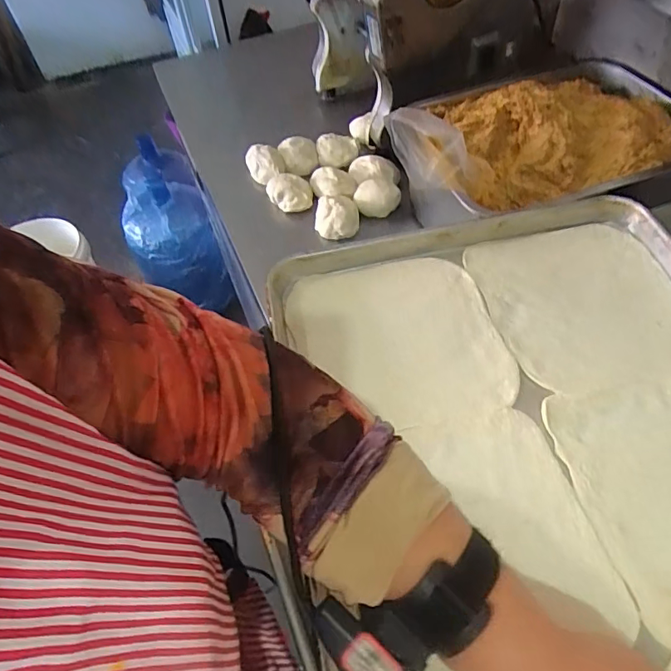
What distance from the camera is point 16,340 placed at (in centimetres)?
19.4

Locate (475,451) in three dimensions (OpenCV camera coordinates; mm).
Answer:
(113, 94, 409)

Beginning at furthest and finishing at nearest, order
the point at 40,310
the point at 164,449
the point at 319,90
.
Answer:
the point at 319,90 > the point at 164,449 > the point at 40,310

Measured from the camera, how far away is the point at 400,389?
1.462 ft

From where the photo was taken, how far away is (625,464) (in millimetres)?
396

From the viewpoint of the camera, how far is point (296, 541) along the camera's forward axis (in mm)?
268

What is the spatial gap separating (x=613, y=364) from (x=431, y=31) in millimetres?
653

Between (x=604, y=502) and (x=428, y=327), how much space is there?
203 millimetres

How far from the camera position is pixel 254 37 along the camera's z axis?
3.928ft

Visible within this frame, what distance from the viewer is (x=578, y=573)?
354 mm

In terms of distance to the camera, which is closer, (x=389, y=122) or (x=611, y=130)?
(x=389, y=122)

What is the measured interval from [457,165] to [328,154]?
0.367 m

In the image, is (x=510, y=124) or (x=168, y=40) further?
(x=168, y=40)

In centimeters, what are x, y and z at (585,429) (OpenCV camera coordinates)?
(20.4, 7.7, 41.4)

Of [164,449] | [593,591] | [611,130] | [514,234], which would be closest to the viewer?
[164,449]

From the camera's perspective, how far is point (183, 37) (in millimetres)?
2064

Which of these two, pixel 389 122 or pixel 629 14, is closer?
pixel 389 122

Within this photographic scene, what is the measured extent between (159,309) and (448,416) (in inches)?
10.54

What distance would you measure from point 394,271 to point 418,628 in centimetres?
35.8

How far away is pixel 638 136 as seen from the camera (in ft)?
2.122

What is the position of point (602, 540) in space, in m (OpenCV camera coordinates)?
(0.193, 0.148, 0.365)

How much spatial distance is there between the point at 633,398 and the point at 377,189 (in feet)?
1.599

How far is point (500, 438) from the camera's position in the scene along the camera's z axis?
0.414 meters
